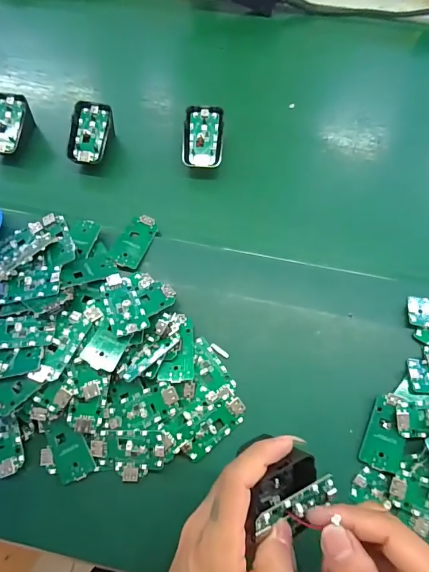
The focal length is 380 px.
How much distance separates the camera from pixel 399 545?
0.20 meters

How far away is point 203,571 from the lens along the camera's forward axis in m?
0.20

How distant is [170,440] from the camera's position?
12.81 inches

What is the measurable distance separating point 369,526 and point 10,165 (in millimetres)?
503

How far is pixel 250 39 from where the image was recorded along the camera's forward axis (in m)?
0.58

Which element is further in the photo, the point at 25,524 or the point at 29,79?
the point at 29,79

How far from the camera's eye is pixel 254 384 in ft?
1.15

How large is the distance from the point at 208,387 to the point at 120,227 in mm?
189

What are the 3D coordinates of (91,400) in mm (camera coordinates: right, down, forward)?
(-108, 100, 329)

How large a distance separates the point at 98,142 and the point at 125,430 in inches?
12.31

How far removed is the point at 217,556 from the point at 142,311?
198mm

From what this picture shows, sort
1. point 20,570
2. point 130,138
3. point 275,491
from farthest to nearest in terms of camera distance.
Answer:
point 20,570 > point 130,138 > point 275,491

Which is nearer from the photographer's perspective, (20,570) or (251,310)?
(251,310)

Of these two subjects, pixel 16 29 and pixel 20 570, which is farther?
pixel 20 570

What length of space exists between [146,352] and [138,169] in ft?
0.77

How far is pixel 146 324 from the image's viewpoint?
0.33 m

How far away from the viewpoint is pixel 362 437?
0.33 meters

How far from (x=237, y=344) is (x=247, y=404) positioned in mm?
56

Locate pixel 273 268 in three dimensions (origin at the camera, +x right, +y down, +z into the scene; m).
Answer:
(0.060, -0.018, 0.392)

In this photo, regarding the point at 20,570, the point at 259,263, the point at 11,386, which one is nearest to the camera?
the point at 11,386

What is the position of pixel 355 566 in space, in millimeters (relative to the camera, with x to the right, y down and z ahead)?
(76, 152, 201)

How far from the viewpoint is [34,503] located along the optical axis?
1.071ft

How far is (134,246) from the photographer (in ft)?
1.29
